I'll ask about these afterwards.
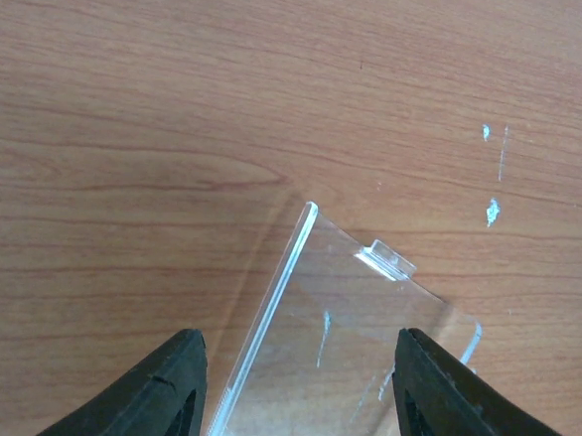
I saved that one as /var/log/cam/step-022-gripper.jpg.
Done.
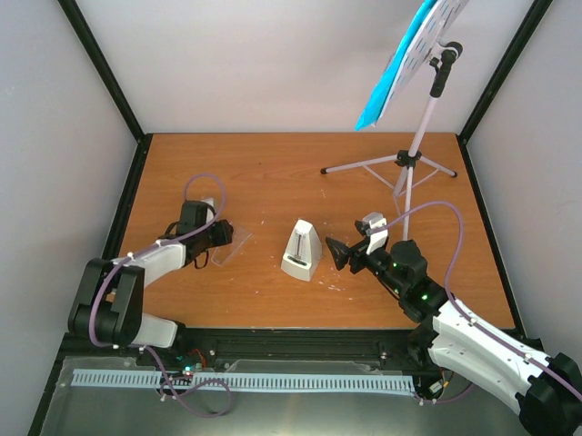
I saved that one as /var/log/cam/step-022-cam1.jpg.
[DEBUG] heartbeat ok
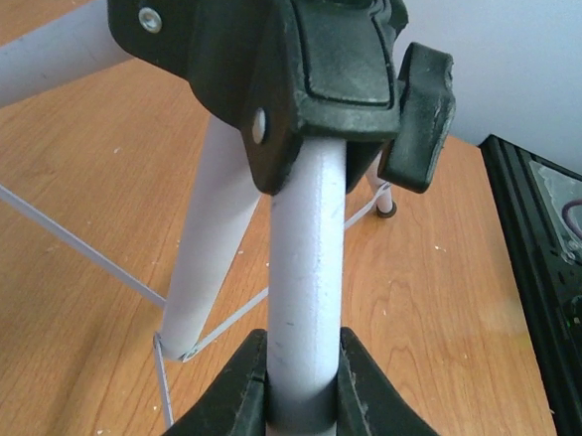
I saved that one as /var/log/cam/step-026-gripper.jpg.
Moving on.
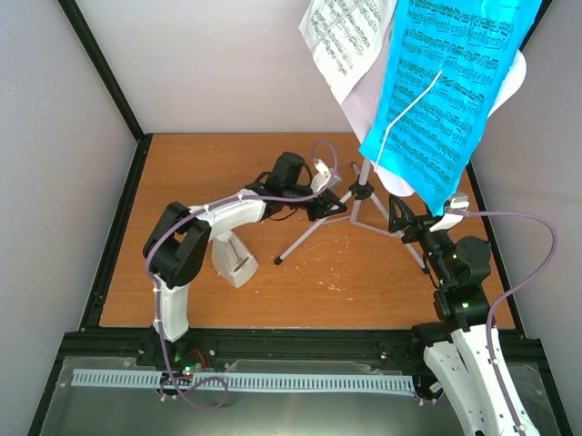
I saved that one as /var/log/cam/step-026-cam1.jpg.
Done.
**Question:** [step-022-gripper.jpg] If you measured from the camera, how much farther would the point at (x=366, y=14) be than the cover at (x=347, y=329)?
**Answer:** About 2.8 centimetres further away.

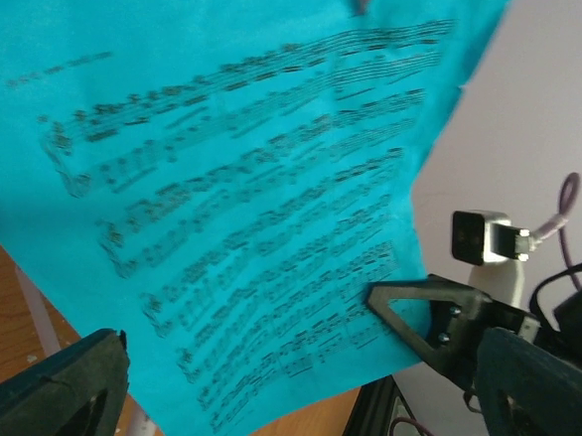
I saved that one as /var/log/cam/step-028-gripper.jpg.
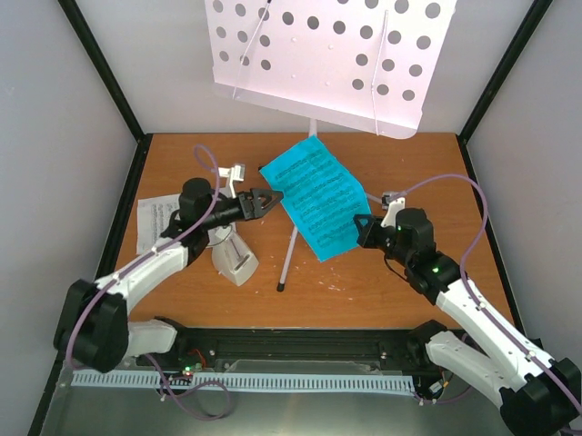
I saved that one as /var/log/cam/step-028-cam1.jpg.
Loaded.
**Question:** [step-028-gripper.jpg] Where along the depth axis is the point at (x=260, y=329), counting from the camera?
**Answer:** Approximately 23.6 centimetres.

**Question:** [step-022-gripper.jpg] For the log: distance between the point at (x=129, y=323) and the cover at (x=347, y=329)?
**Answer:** ~7.5 centimetres

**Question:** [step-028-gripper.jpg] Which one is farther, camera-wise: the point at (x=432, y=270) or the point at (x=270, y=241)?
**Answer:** The point at (x=432, y=270), I'd say.

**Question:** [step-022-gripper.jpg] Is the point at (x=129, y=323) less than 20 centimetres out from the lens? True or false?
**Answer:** True

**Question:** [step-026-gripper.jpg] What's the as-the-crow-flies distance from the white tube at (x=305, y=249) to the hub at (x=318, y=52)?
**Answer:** It comes to 3.0 centimetres.

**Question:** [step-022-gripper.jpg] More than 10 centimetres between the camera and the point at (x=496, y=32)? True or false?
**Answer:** True

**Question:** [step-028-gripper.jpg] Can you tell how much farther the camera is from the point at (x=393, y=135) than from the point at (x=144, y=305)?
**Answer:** 3.3 centimetres behind.

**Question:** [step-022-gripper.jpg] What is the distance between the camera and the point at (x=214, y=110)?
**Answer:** The point at (x=214, y=110) sits about 14.2 centimetres away.

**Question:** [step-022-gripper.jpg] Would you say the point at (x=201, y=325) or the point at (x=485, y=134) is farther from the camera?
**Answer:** It's the point at (x=485, y=134).

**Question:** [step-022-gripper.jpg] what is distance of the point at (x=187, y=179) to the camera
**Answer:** I'd say 13.4 centimetres.

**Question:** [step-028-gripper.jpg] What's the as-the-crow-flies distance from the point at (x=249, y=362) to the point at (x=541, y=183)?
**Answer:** Approximately 62.2 centimetres.

